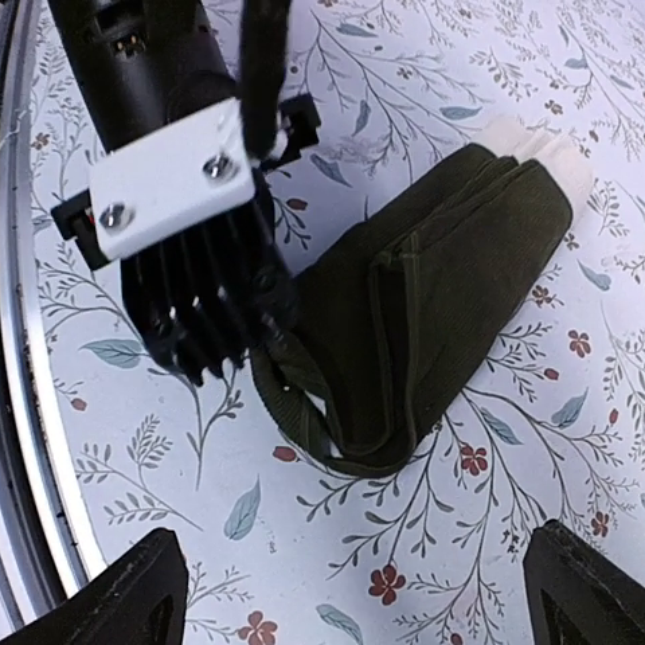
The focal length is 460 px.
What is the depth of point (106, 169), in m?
0.098
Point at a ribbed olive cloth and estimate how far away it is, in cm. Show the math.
Location: (409, 301)
Opposite edges: (336, 243), (486, 355)
Apparent span = √((486 − 336)² + (355 − 243)²) = 187 px
Actual span ≈ 9.6 cm
Depth = focal length × actual span ÷ apparent span = 460 × 9.6 ÷ 187 = 23.6 cm
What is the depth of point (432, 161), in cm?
27.1
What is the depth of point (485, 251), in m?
0.239
